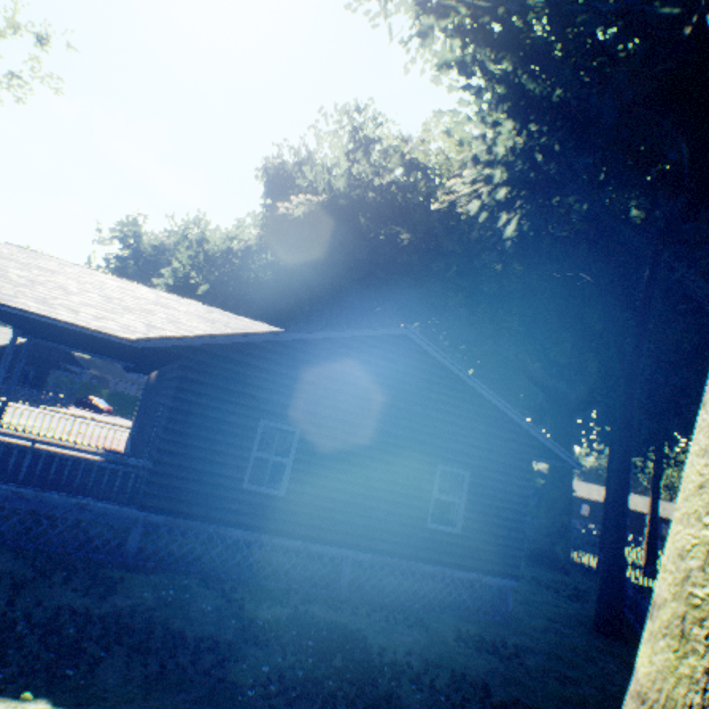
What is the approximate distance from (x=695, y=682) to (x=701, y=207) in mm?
12499

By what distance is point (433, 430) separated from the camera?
14087 mm

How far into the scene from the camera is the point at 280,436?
887 inches

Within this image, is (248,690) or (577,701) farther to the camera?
(577,701)

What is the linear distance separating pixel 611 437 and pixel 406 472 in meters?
21.0

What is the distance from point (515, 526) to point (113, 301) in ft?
40.9

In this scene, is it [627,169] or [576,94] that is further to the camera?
[627,169]

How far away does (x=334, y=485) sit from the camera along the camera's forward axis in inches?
504

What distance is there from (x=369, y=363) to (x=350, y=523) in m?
3.95

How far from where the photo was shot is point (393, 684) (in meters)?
8.84

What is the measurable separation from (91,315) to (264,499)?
5.75m

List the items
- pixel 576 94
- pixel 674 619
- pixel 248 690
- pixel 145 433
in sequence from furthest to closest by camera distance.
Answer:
pixel 145 433
pixel 576 94
pixel 248 690
pixel 674 619

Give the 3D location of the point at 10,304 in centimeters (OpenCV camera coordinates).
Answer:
(-684, -99, 951)

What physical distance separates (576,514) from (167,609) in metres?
83.2

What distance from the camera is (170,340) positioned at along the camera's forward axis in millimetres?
10823

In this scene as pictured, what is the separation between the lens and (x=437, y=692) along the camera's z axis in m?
9.04

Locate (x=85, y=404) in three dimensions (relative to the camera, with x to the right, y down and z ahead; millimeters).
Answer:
(-31334, 5695, 57328)

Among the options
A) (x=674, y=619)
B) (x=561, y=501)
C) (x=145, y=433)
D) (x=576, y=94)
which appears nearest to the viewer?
(x=674, y=619)

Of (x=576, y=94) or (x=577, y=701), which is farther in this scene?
(x=576, y=94)

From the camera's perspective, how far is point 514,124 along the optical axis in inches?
518

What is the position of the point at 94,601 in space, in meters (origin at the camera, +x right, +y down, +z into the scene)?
(-4.36, 4.08, 8.59)

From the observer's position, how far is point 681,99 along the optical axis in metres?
12.8

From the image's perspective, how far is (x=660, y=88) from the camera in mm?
12897
